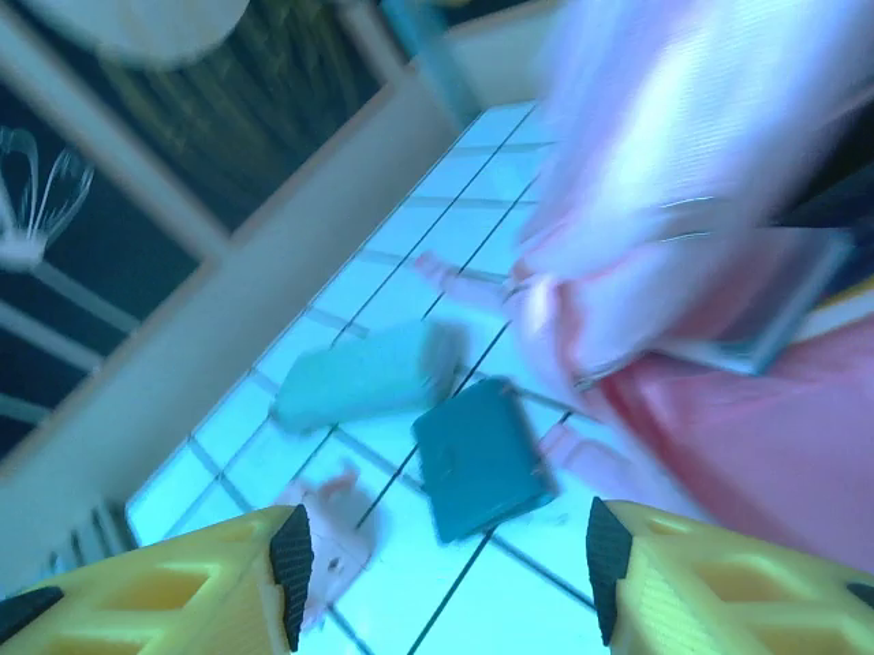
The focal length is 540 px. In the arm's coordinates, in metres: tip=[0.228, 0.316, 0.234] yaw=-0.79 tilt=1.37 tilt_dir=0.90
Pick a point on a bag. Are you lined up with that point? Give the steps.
Bag: at (710, 205)
Going straight down, the gripper lands: below the image
Error right in the image ~ 0.081 m
Error up in the image ~ 0.127 m
Image right, in the arm's axes = (cos(yaw), sin(yaw)) = (cos(-0.79), sin(-0.79)) = (0.704, -0.710)
Image up, in the arm's axes = (-sin(yaw), cos(yaw)) = (0.710, 0.704)
Move = error right * image right + error up * image up = 0.081 * (0.704, -0.710) + 0.127 * (0.710, 0.704) = (0.147, 0.032) m
New position = tip + move = (0.228, 0.316) + (0.147, 0.032) = (0.375, 0.348) m
Length of the move = sqrt(0.147**2 + 0.032**2) = 0.150 m
Lined up (within 0.02 m)? 0.150 >= 0.02, so no
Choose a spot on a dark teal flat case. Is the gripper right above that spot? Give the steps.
Dark teal flat case: at (478, 456)
Going straight down, the gripper lands: below the image
Error right in the image ~ -0.089 m
Error up in the image ~ 0.178 m
Image right, in the arm's axes = (cos(yaw), sin(yaw)) = (cos(-0.79), sin(-0.79)) = (0.704, -0.710)
Image up, in the arm's axes = (-sin(yaw), cos(yaw)) = (0.710, 0.704)
Move = error right * image right + error up * image up = -0.089 * (0.704, -0.710) + 0.178 * (0.710, 0.704) = (0.064, 0.189) m
New position = tip + move = (0.228, 0.316) + (0.064, 0.189) = (0.292, 0.505) m
Length of the move = sqrt(0.064**2 + 0.189**2) = 0.200 m
Lined up (within 0.02 m)? 0.200 >= 0.02, so no
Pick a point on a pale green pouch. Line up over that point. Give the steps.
Pale green pouch: at (358, 378)
Going straight down, the gripper lands: below the image
Error right in the image ~ -0.177 m
Error up in the image ~ 0.269 m
Image right, in the arm's axes = (cos(yaw), sin(yaw)) = (cos(-0.79), sin(-0.79)) = (0.704, -0.710)
Image up, in the arm's axes = (-sin(yaw), cos(yaw)) = (0.710, 0.704)
Move = error right * image right + error up * image up = -0.177 * (0.704, -0.710) + 0.269 * (0.710, 0.704) = (0.066, 0.315) m
New position = tip + move = (0.228, 0.316) + (0.066, 0.315) = (0.294, 0.631) m
Length of the move = sqrt(0.066**2 + 0.315**2) = 0.322 m
Lined up before moving (within 0.02 m)? 0.322 >= 0.02, so no
